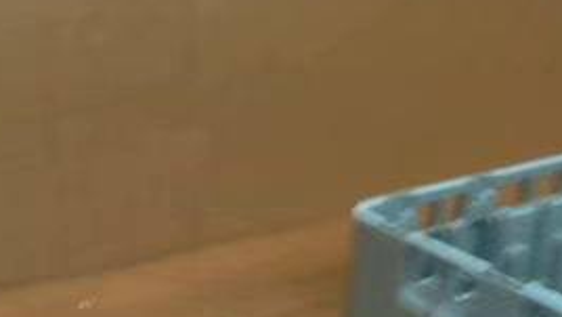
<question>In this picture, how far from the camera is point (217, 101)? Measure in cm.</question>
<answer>Looks like 70.3 cm.</answer>
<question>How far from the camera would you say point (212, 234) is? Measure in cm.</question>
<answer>Around 73.6 cm.</answer>
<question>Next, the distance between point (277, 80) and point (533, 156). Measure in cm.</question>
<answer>My estimate is 43.3 cm.</answer>
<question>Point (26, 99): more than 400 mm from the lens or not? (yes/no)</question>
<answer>Yes.</answer>
